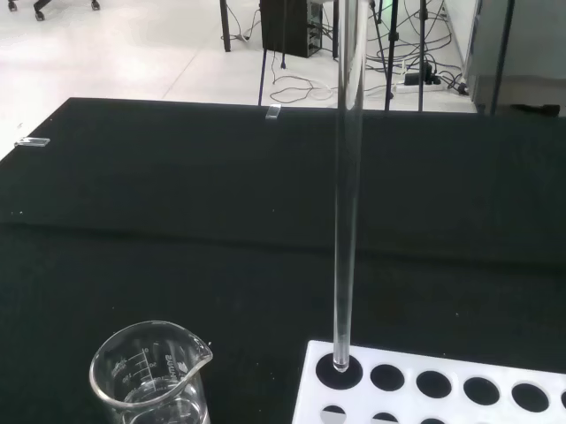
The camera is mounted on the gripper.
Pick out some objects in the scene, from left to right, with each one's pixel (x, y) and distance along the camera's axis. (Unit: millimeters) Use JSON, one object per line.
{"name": "glass beaker", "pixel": [147, 372], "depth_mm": 396}
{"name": "black computer tower", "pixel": [294, 27], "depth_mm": 2770}
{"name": "black tripod", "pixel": [393, 36], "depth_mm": 1924}
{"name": "black tripod", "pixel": [506, 32], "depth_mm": 2085}

